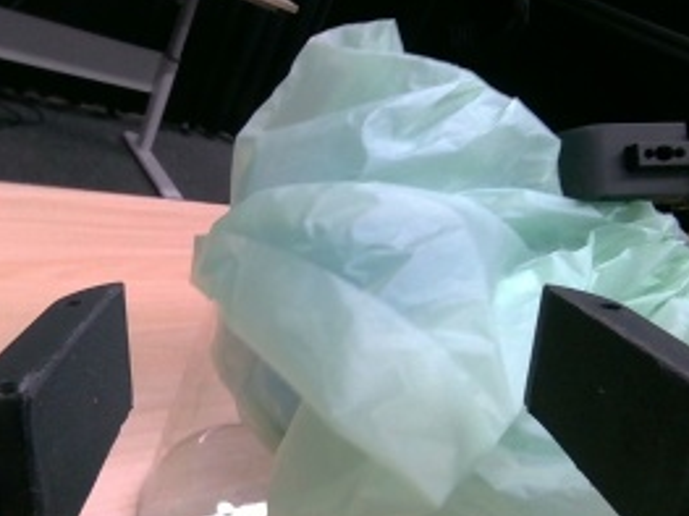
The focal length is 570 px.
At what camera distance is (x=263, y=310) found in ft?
0.529

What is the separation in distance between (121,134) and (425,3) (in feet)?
4.327

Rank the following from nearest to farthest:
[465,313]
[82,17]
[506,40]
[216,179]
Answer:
[465,313] → [506,40] → [82,17] → [216,179]

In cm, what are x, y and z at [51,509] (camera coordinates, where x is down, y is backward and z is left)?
(3.1, -6.5, 3.6)

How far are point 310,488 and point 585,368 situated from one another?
0.095 m

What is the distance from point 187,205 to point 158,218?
0.154ft

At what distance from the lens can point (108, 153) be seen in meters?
2.067

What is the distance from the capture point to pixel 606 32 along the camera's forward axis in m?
1.346

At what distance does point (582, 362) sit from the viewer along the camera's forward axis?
0.290ft

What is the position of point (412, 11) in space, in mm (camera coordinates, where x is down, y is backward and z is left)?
(-655, -1567, -176)

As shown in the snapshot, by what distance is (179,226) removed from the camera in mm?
478

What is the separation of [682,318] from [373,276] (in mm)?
101

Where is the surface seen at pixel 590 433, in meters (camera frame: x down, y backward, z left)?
(0.026, -0.087, -0.036)

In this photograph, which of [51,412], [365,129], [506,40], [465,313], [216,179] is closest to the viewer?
[51,412]

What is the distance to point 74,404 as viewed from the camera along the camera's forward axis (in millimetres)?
72

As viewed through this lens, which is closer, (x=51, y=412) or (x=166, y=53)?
(x=51, y=412)

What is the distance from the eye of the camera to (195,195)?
213.1 centimetres

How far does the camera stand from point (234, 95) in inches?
103.49

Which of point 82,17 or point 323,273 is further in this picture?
point 82,17

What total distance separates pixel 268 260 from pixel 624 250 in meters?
0.113

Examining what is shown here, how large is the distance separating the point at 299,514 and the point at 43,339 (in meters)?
0.111

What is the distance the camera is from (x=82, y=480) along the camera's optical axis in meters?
0.075

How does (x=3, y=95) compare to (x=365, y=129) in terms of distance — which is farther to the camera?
(x=3, y=95)
